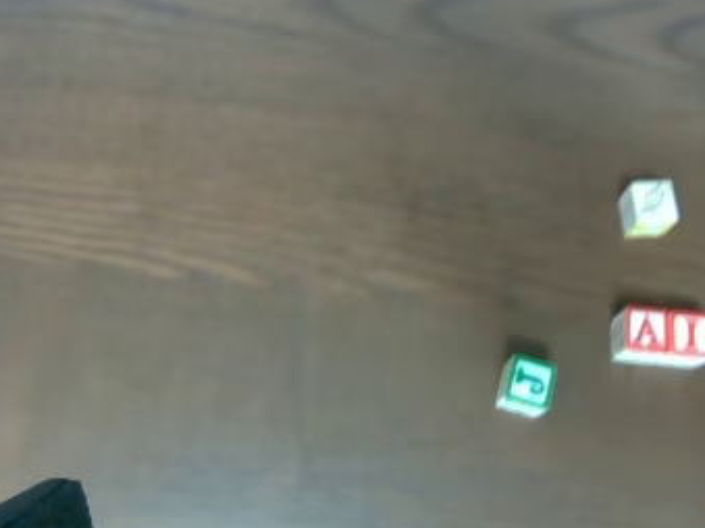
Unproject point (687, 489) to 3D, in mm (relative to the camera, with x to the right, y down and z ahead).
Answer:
(219, 148, 425)

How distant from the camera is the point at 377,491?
1.419 ft

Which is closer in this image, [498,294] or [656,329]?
[656,329]

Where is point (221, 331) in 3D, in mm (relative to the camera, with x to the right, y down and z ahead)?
(-89, 47, 473)

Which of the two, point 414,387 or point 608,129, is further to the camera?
point 608,129

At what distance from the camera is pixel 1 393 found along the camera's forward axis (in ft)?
1.520

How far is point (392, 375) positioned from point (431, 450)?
0.184 ft

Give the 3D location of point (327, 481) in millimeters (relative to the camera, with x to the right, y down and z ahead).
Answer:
(-16, 141, 436)

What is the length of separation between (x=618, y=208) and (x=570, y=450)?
0.183m

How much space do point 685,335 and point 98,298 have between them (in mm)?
400

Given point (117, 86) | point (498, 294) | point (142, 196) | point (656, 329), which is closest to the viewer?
point (656, 329)

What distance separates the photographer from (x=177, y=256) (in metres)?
0.493

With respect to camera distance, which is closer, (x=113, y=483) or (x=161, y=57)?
(x=113, y=483)

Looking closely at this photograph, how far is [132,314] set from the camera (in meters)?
0.479

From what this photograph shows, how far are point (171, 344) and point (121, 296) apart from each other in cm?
5.1

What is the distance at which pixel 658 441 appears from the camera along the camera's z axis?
1.430ft

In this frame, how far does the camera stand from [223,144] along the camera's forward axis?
0.524 meters

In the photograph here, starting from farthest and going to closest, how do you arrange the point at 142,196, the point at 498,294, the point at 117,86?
1. the point at 117,86
2. the point at 142,196
3. the point at 498,294

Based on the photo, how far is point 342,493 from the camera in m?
0.433

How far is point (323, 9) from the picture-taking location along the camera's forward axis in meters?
0.566

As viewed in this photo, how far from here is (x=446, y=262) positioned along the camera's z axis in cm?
48.4

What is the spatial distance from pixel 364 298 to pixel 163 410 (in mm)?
155

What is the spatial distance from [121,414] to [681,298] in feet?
1.298
